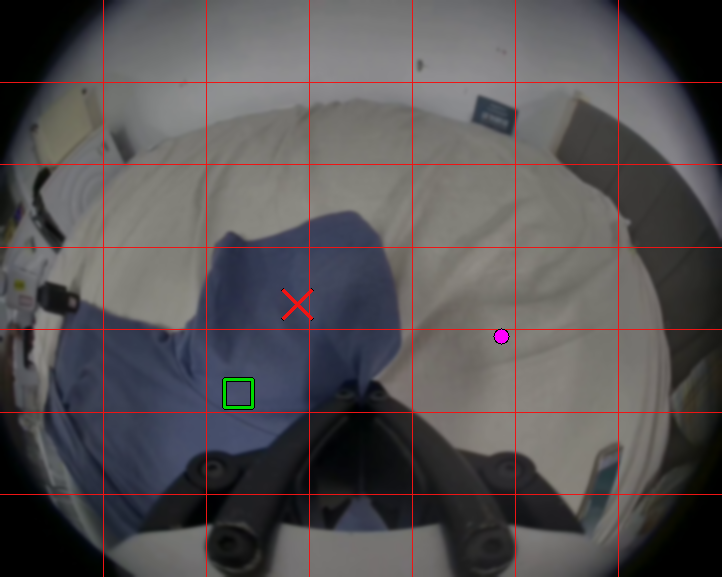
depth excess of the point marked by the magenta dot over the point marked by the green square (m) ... 0.031
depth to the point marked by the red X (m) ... 0.147
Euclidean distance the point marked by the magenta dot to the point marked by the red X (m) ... 0.162
